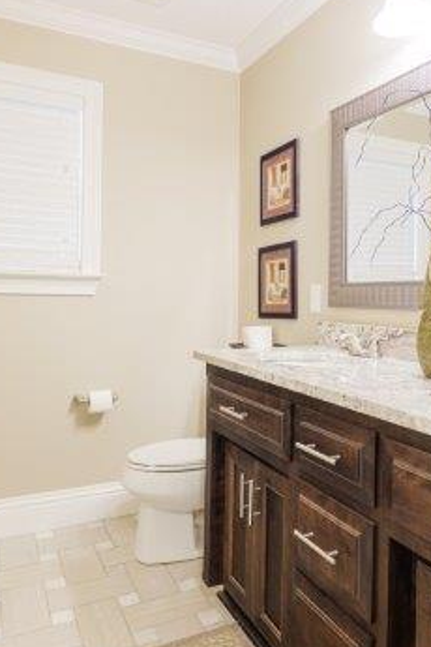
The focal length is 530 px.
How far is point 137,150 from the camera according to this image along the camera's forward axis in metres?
2.73

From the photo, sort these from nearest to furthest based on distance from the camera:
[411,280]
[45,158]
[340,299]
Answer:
1. [411,280]
2. [340,299]
3. [45,158]

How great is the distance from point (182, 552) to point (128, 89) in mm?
2226

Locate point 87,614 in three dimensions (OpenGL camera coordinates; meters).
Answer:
(-0.44, -1.02, -1.96)

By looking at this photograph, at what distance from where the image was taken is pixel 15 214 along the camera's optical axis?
253 cm

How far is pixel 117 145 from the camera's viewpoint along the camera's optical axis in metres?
2.68

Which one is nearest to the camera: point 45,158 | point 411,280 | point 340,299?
point 411,280

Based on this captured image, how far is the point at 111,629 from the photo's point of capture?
1.87 metres

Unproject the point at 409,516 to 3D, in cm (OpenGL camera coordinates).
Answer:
(38, -37, -101)

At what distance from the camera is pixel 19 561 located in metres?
2.36

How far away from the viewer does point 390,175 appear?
6.02 ft

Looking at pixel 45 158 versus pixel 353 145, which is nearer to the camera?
pixel 353 145

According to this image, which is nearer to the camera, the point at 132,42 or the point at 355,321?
the point at 355,321

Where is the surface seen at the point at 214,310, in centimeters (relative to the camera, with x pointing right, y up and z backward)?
(0, 8, -296)

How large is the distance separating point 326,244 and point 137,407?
4.30 feet

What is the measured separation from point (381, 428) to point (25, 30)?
96.7 inches

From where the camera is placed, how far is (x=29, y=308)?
2.58 meters

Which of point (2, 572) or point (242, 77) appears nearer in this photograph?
point (2, 572)

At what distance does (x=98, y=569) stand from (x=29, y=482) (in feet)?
1.96

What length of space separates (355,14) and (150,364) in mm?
1885

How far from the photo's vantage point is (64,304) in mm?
2643

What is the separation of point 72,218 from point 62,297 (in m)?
0.39

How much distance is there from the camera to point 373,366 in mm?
1621
